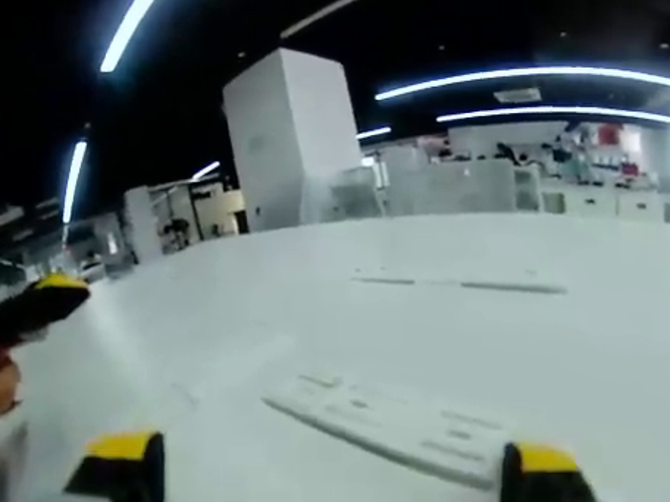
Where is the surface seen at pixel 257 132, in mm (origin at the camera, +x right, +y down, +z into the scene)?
(-715, -1142, 2721)

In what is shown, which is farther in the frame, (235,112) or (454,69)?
(454,69)

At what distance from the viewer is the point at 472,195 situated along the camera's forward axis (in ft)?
3.252

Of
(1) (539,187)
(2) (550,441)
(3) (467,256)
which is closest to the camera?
(2) (550,441)

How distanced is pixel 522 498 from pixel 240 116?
129.52 inches

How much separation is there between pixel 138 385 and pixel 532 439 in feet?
0.955

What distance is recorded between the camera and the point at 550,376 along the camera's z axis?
142 mm

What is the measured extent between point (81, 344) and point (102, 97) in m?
3.137

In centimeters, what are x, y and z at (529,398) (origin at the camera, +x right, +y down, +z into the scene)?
(10.9, 7.7, 13.1)

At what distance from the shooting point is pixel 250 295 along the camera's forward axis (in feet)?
1.333

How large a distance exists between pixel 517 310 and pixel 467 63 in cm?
434.3

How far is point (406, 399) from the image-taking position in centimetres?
15.7

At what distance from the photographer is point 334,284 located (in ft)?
1.280

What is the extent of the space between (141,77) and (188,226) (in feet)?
9.994

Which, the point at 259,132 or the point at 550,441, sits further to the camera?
the point at 259,132

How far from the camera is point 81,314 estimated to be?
520 millimetres

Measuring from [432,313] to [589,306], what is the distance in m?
0.154

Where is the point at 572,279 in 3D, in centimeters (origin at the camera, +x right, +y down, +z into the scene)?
(25.9, 2.0, 26.4)

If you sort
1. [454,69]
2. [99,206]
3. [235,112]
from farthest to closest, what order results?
[99,206], [454,69], [235,112]

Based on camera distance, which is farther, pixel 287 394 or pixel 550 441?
pixel 287 394

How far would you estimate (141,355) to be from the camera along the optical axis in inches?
10.70

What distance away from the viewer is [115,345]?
311 millimetres

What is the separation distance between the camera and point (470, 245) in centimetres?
46.6
